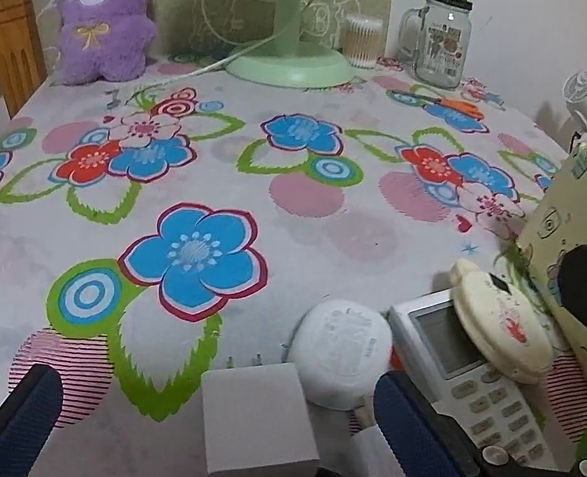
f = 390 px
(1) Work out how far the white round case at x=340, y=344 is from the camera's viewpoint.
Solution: About 16.8 cm.
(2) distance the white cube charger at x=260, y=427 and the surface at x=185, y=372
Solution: 5.7 cm
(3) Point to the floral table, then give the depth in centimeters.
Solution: x=186, y=168, 29.1 cm
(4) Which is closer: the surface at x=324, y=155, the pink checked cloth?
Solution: I don't see any pink checked cloth in this image.
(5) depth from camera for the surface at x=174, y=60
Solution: Maybe 50.1 cm.
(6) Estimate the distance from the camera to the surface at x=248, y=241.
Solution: It's 23.6 cm away.
